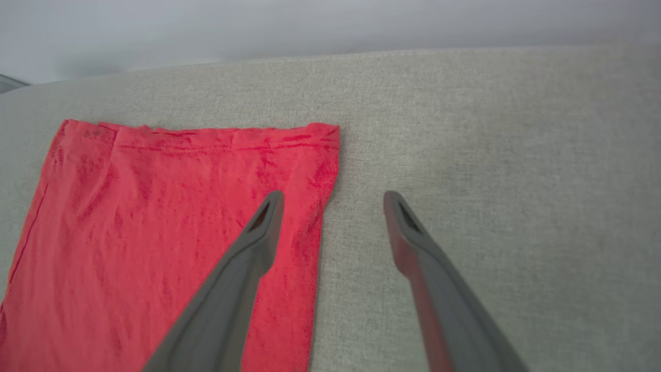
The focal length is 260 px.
[request] How far is the spot at (143, 124) from me, looking through this camera?
(1) 4.5 cm (2) 14.1 cm (3) 25.0 cm (4) 7.9 cm
[reply] 3
[request] Find the distance between the spot at (199, 119) and the spot at (587, 307).
(1) 15.6 cm (2) 31.9 cm
[reply] 2
[request] Estimate the distance that separates the spot at (143, 124) and the spot at (285, 184).
(1) 17.4 cm (2) 8.3 cm
[reply] 1
[request] Depth to the spot at (378, 231), please.
(1) 25.8 cm (2) 17.2 cm
[reply] 2
[request] How far from the spot at (509, 201) is the spot at (378, 231)?
(1) 8.6 cm (2) 5.4 cm
[reply] 1
[request] From this vantage point, how far off is the spot at (322, 210)?
(1) 52.3 cm (2) 10.8 cm (3) 18.3 cm (4) 31.0 cm
[reply] 3
[request] What distance separates the spot at (285, 184) from the camera?
(1) 19.5 cm (2) 11.2 cm
[reply] 1
[request] I want to know how far the spot at (587, 307) is from the camera.
(1) 32.4 cm (2) 13.9 cm (3) 21.2 cm (4) 9.1 cm
[reply] 2
